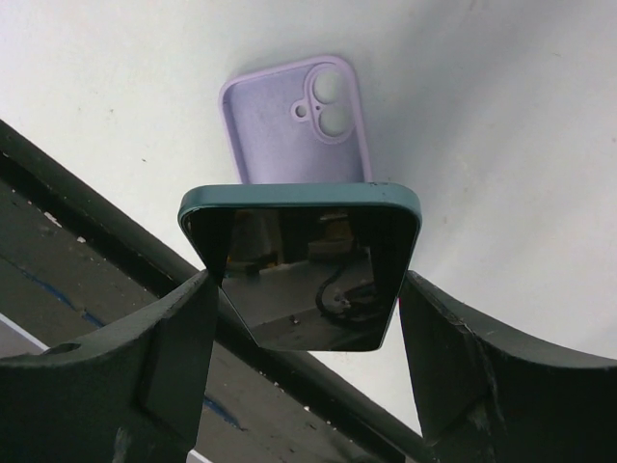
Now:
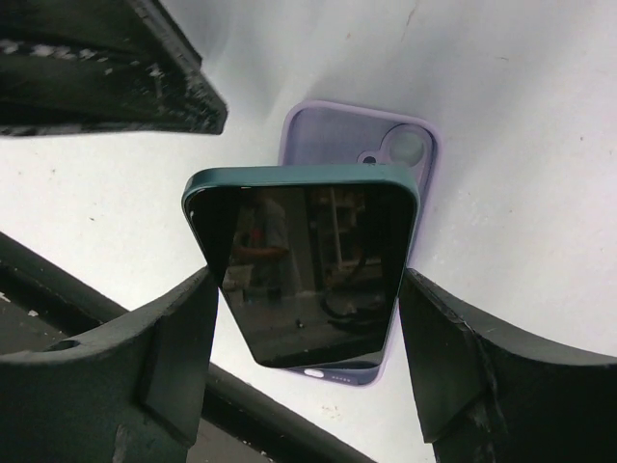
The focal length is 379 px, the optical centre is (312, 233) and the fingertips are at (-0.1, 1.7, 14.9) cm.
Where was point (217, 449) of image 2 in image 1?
[235, 375]
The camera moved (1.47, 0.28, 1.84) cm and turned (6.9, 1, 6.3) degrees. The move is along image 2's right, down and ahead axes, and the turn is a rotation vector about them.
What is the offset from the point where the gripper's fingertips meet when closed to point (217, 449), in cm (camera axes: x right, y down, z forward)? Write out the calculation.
Same point in image 1: (235, 375)
Lens distortion: small
Corrected for the turn = (235, 375) rotated by (-6.9, -1, -6.3) degrees = (243, 439)
Shift in x = 243 - 217 = 26 px
Pixels from centre = 243 - 312 = -69 px
Depth = (focal length * move right - pixels from centre * move ahead) / shift = (379 * 1.47 - (-69) * 1.84) / 26 = (557.13 - (-126.96)) / 26 = 684.09 / 26 = 26.3 cm
Right of the camera ≈ -6.7 cm
Down from the camera ≈ 15.1 cm
From the fingertips = (right, down, depth) - fingertips = (-6.7, 15.1, 26.3) - (-0.1, 1.7, 14.9) = (-6.6, 13.4, 11.4) cm
Would the fingertips close on that exact spot? no
